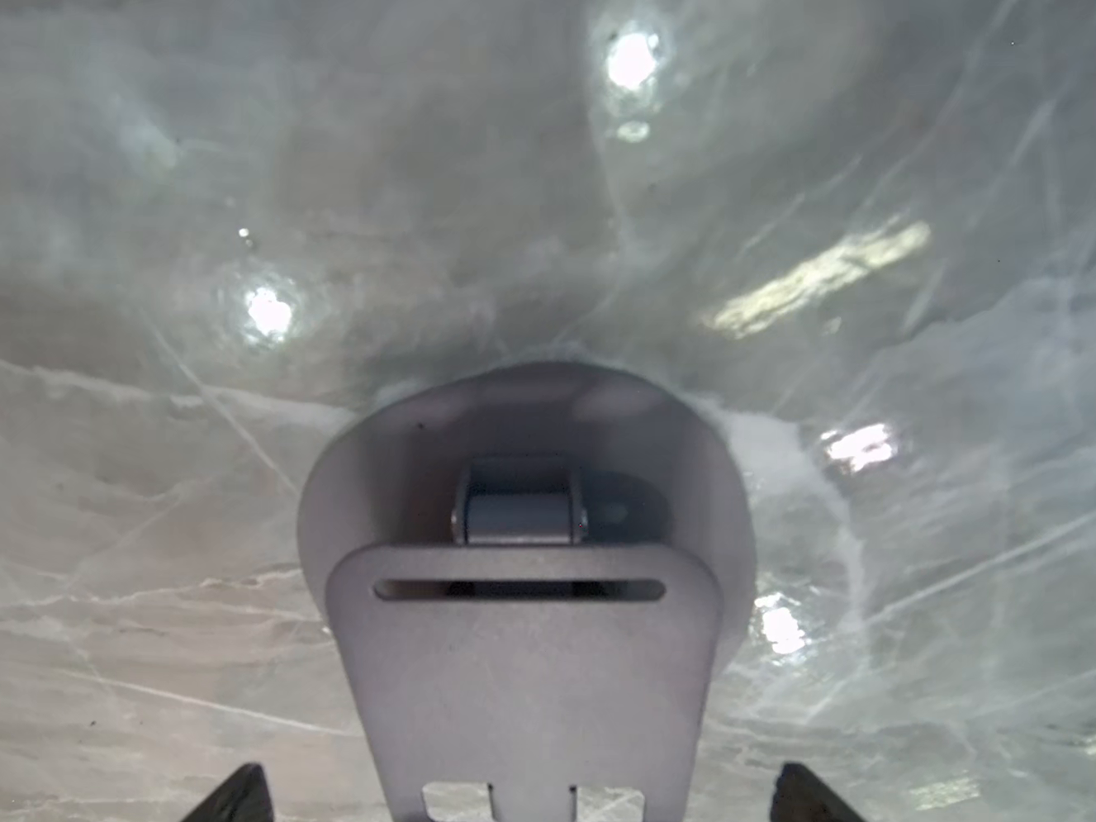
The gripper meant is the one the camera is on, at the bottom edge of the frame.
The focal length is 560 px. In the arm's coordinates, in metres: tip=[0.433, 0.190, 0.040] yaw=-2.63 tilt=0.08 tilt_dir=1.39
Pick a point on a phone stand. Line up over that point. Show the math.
Phone stand: at (520, 681)
Going straight down, the gripper lands at: (528, 746)
Error right in the picture ≈ -0.002 m
Error up in the picture ≈ 0.017 m
Picture right, in the arm's axes = (cos(yaw), sin(yaw)) = (cos(-2.63), sin(-2.63)) = (-0.872, -0.490)
Picture up, in the arm's axes = (-sin(yaw), cos(yaw)) = (0.490, -0.872)
Move = error right × picture right + error up × picture up = -0.002 × (-0.872, -0.490) + 0.017 × (0.490, -0.872) = (0.010, -0.014) m
Target = tip + move = (0.433, 0.190) + (0.010, -0.014) = (0.443, 0.176) m
Length of the move = √(0.010² + (-0.014)²) = 0.017 m
Lined up before the move (within 0.02 m)? 0.017 < 0.02, so yes
